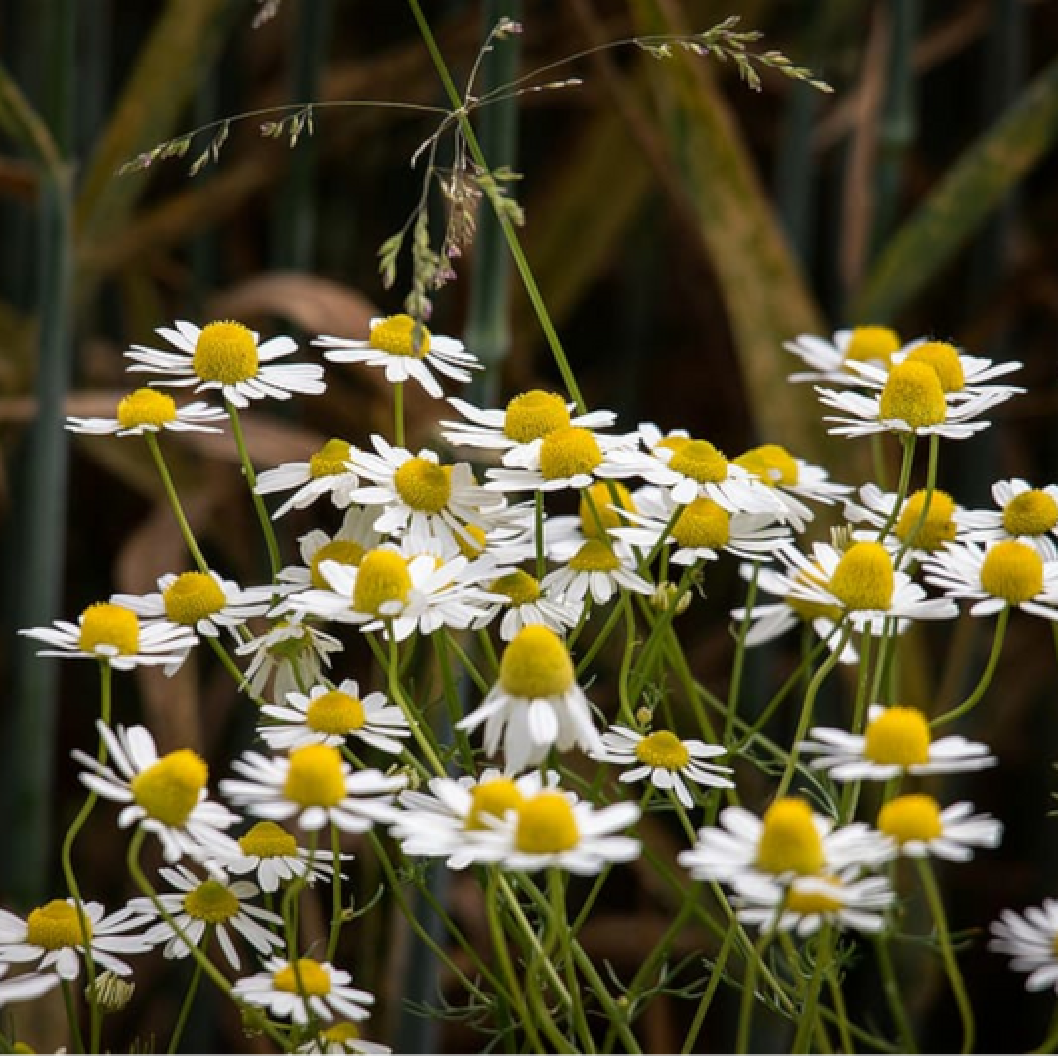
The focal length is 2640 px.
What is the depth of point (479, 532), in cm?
32.1
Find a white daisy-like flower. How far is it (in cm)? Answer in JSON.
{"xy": [781, 844], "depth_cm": 25.0}
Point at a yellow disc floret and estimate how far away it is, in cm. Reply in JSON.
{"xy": [171, 787], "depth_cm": 26.9}
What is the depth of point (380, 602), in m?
0.284
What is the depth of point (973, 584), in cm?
30.1
